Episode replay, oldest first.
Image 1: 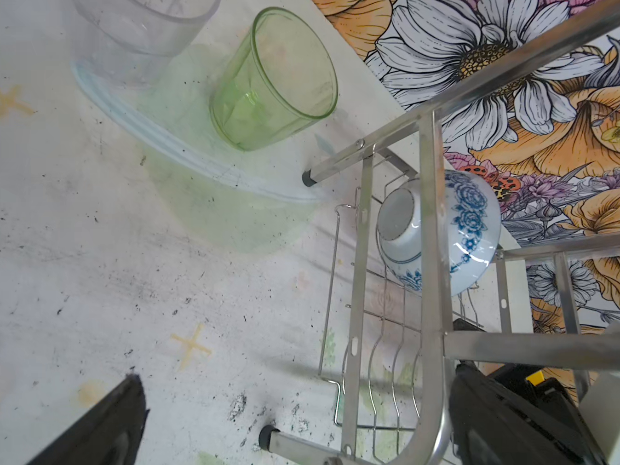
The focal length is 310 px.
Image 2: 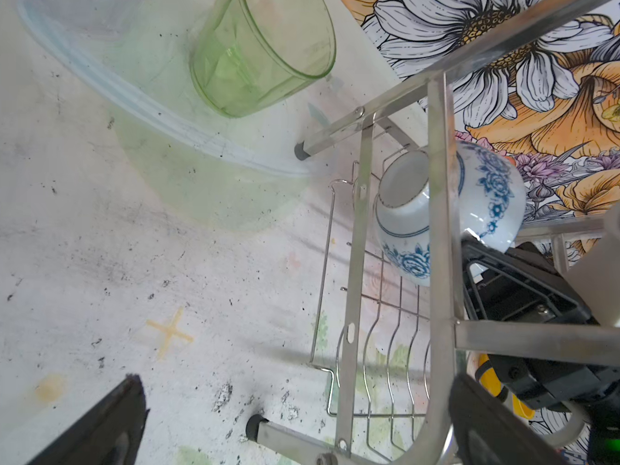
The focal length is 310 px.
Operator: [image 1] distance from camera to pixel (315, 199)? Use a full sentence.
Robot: The camera depth at pixel (315, 199) is 34.4 cm.
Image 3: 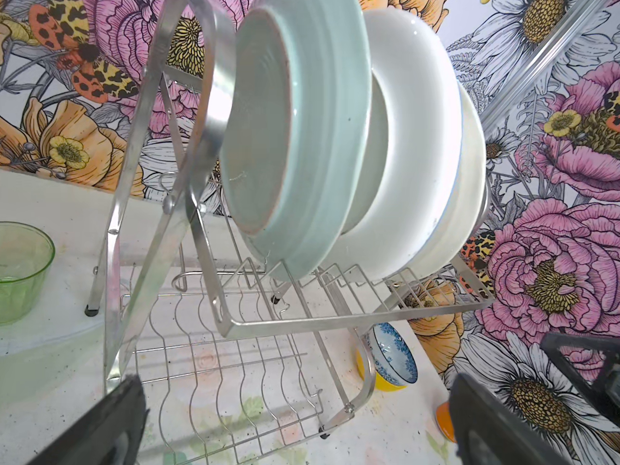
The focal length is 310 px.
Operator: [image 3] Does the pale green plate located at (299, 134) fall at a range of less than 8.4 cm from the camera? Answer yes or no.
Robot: No
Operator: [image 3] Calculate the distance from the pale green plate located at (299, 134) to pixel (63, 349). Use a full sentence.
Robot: Taking depth into account, the pale green plate located at (299, 134) and pixel (63, 349) are 41.2 cm apart.
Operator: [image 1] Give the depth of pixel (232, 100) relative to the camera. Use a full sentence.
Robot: Pixel (232, 100) is at a depth of 23.3 cm.
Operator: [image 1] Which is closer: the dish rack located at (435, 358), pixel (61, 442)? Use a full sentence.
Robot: Of the dish rack located at (435, 358) and pixel (61, 442), the one in front from the camera's view is pixel (61, 442).
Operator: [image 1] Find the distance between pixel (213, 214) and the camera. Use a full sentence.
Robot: The depth of pixel (213, 214) is 25.7 cm.
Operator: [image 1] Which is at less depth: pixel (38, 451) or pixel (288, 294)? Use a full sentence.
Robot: Comparing pixel (38, 451) with pixel (288, 294), the nearer to the camera is pixel (38, 451).
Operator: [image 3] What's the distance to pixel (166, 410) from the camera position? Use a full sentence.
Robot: Pixel (166, 410) sits 39.5 cm from the camera.
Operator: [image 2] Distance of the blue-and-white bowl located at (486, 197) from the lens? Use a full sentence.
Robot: The blue-and-white bowl located at (486, 197) has a depth from the camera of 21.2 cm.
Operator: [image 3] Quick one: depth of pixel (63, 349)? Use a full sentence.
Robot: Measured from the camera, pixel (63, 349) is 37.5 cm away.
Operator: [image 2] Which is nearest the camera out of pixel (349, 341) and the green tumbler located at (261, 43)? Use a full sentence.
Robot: Of the two, pixel (349, 341) and the green tumbler located at (261, 43), the one nearest the camera is the green tumbler located at (261, 43).
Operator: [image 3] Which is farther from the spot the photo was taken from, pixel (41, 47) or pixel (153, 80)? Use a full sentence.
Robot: Comparing pixel (153, 80) and pixel (41, 47), the more distant object is pixel (41, 47).
